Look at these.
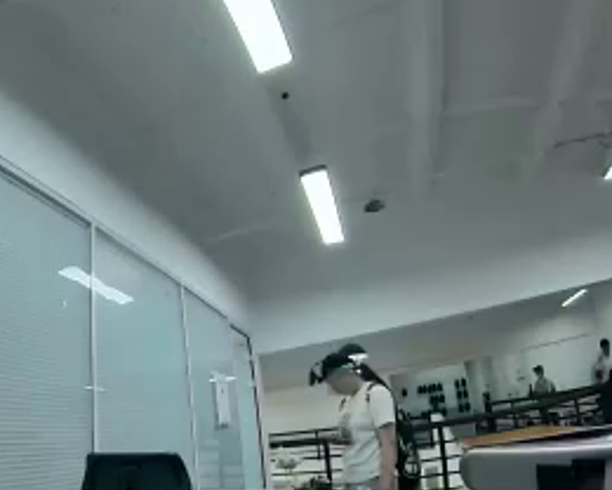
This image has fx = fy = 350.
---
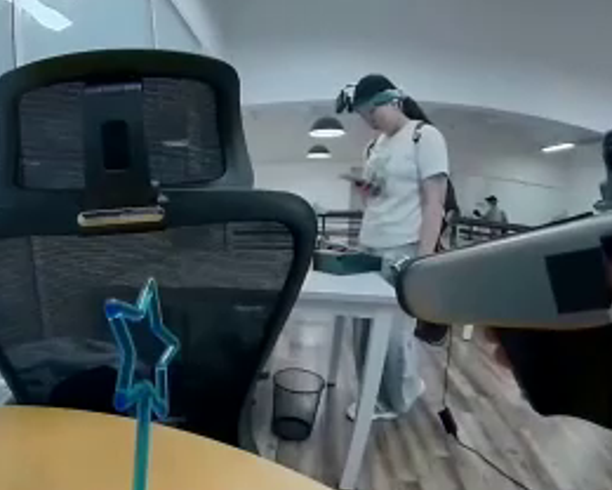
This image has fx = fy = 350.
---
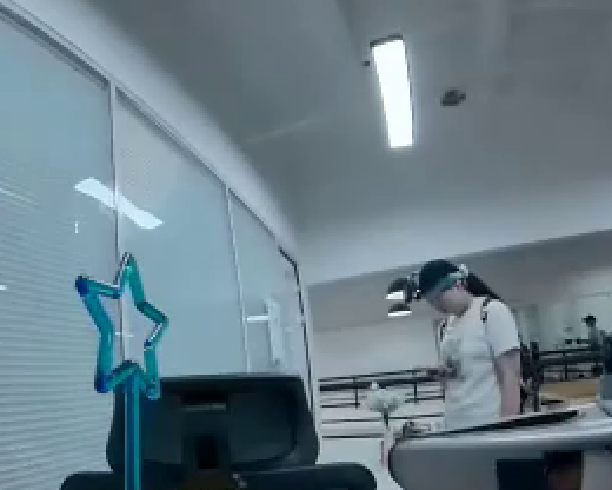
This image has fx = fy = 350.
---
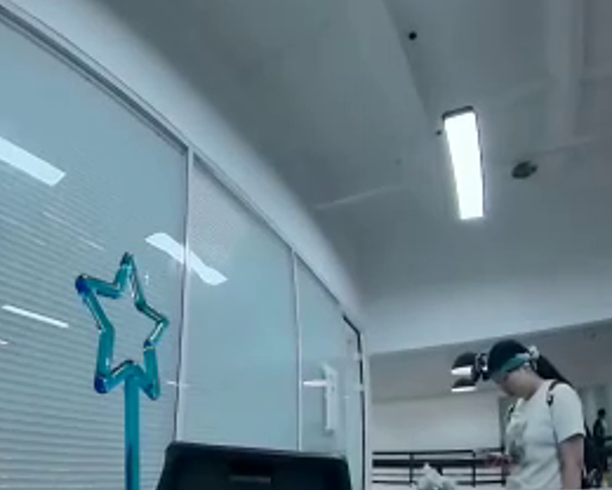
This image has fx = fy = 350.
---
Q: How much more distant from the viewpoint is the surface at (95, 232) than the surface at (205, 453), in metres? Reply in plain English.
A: 0.49 meters more distance.
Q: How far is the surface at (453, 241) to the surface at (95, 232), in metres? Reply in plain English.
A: Roughly 4.40 meters in a straight line.
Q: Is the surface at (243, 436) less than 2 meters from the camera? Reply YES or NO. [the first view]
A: NO
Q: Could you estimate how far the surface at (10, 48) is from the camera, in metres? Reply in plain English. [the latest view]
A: Estimated at 0.84 meters.
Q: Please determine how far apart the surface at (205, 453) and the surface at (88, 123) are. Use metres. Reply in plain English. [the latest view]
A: Straight line: 1.12 meters.
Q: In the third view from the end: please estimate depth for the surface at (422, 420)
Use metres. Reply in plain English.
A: I'd estimate 1.88 meters.
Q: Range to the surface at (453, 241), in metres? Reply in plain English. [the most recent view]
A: The camera is 4.64 meters from the surface at (453, 241).
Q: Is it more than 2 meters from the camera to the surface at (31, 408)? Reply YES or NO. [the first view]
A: NO
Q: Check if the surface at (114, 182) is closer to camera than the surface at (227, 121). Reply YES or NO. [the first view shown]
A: YES
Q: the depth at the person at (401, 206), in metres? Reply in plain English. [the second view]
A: I'd estimate 1.71 meters.
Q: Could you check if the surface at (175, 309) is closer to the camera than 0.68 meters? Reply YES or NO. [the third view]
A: NO
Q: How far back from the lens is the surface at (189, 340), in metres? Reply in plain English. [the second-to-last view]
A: Close to 1.46 meters.
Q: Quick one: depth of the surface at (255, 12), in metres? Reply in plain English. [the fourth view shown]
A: It's roughly 2.37 meters from the lens.
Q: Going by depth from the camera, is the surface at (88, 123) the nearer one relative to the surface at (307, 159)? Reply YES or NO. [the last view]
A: YES
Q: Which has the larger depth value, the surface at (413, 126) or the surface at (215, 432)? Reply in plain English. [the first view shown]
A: The more distant is the surface at (413, 126).
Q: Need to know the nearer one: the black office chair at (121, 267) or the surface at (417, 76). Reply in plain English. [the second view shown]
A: The black office chair at (121, 267) is closer.
